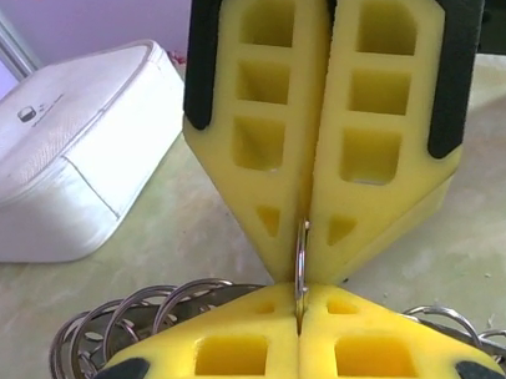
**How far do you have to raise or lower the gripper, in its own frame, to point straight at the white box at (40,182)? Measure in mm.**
169 mm down

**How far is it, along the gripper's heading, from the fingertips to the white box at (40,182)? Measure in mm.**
261 mm

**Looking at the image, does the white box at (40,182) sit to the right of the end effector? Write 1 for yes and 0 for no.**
0

